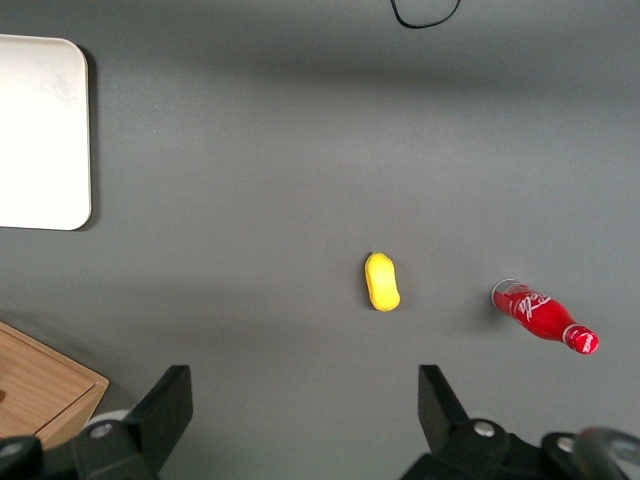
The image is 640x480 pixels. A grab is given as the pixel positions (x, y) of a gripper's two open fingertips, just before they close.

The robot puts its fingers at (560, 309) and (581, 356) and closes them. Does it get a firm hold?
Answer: Yes

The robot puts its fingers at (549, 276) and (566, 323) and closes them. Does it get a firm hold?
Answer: No

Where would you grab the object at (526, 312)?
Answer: [[545, 345], [598, 331]]

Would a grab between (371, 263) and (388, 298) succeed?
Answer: No

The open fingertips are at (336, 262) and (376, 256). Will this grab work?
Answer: No

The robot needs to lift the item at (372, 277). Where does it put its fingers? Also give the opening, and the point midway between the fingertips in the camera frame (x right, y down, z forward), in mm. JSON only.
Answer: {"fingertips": [[359, 285], [399, 277]], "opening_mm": 59, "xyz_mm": [81, 59, 565]}

